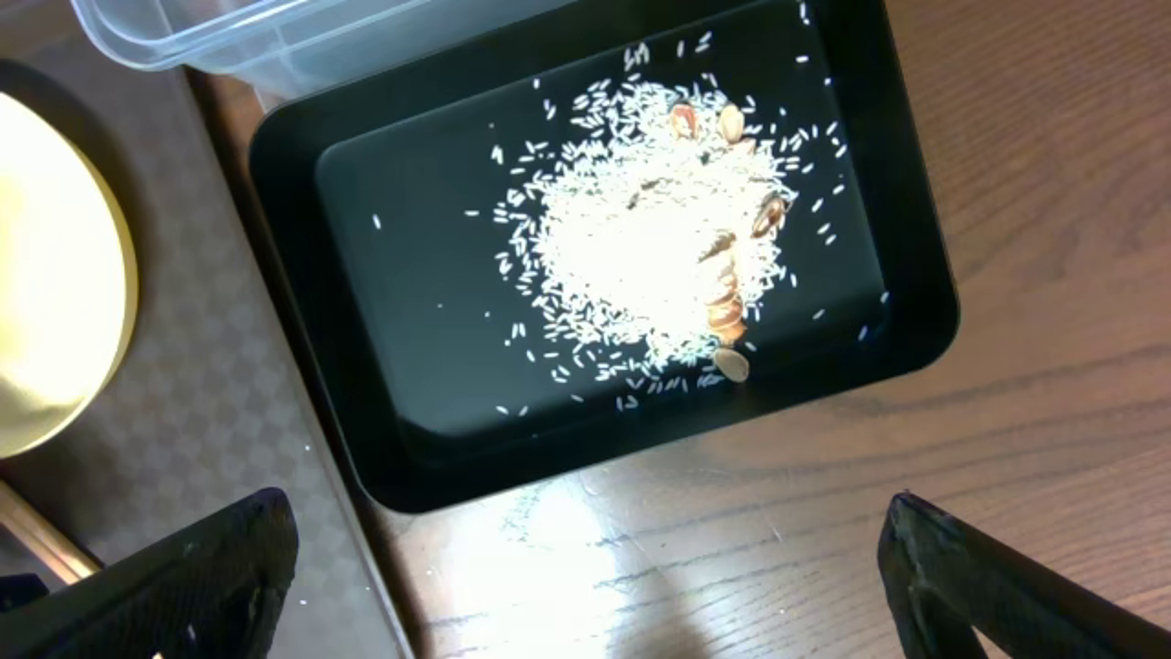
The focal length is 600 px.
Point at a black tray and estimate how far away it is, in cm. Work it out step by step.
Position in the image: (366, 458)
Opposite edges: (289, 310), (913, 128)
Span in the image = √((913 − 289)² + (310 − 128)²) = 650 px
True span ≈ 27.7 cm
Depth = focal length × true span ÷ span in the image = 600 × 27.7 ÷ 650 = 25.6 cm
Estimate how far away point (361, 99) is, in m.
0.266
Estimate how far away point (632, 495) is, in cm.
30.5
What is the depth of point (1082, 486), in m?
0.296
